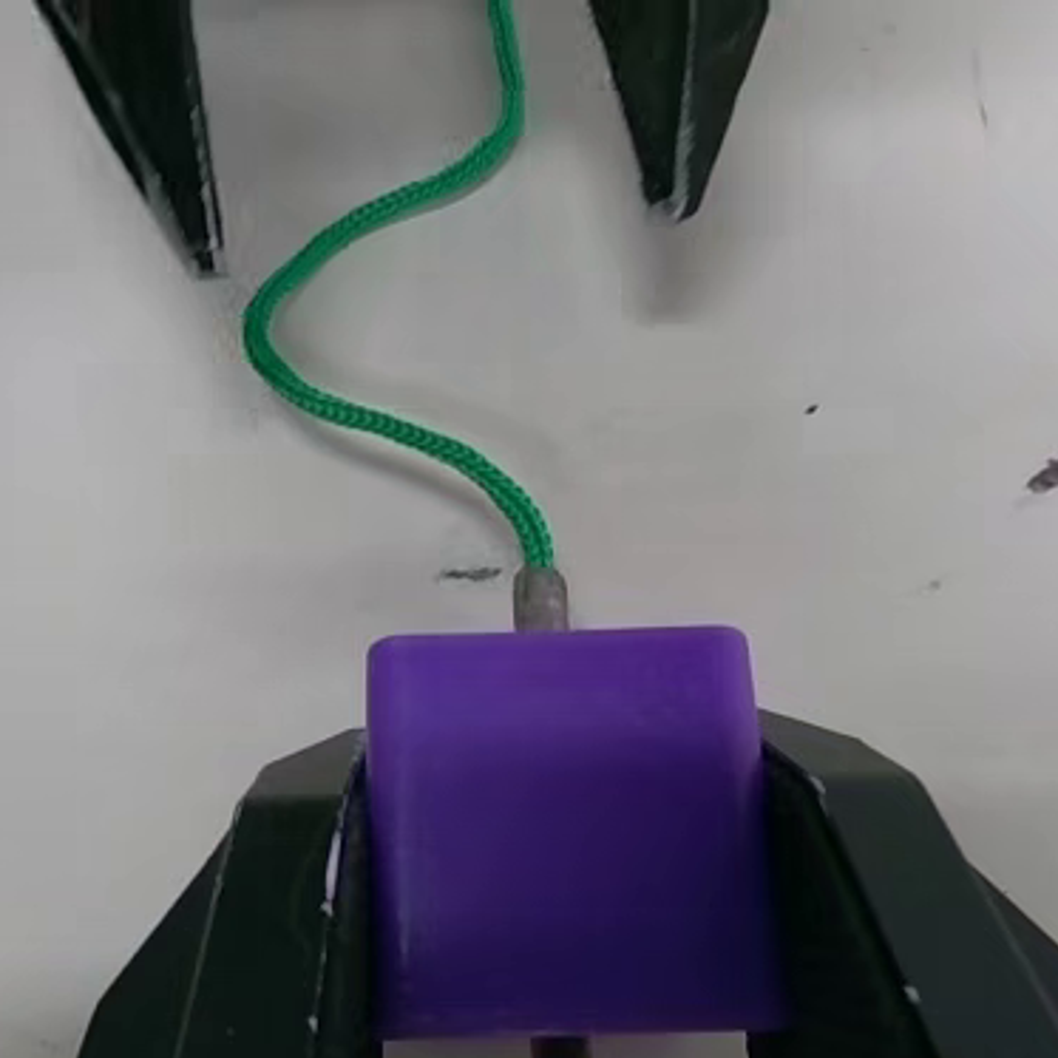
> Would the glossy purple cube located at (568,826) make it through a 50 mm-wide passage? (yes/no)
yes
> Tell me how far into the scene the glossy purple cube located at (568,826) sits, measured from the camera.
About 7.8 cm.
